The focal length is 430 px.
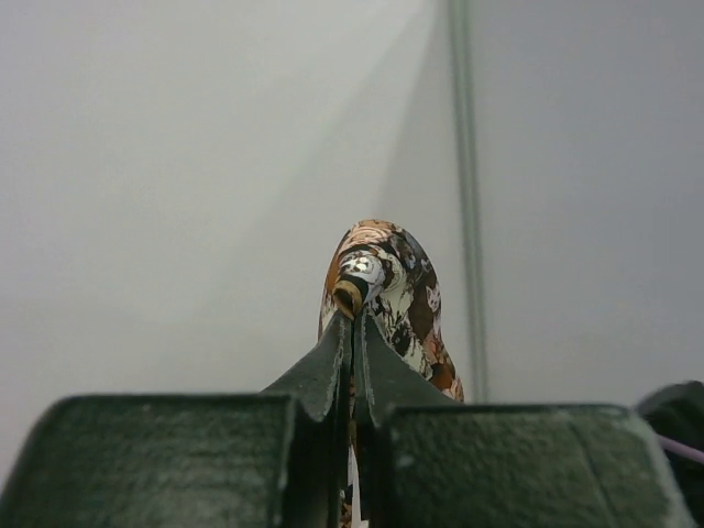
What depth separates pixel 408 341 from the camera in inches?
7.31

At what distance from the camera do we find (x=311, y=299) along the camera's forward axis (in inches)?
25.43

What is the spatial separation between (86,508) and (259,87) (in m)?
0.588

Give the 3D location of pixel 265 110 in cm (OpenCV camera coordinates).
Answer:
(-12.1, -20.3, 56.2)

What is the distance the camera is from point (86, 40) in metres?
0.439

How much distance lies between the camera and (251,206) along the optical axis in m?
0.569

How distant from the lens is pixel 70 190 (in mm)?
451

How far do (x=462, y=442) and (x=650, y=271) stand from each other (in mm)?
741

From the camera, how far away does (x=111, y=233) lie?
0.478 meters

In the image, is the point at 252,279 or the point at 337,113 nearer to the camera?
the point at 252,279

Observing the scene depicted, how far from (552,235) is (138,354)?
651mm

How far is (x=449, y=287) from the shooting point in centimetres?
83.6

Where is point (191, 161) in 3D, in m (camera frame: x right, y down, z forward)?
(-0.200, -0.126, 0.516)

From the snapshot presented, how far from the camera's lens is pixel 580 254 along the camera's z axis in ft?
2.316

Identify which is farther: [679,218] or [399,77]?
[399,77]

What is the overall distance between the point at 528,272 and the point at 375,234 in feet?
2.225

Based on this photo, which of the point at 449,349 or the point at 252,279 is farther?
the point at 449,349

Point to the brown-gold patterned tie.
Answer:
[385, 286]
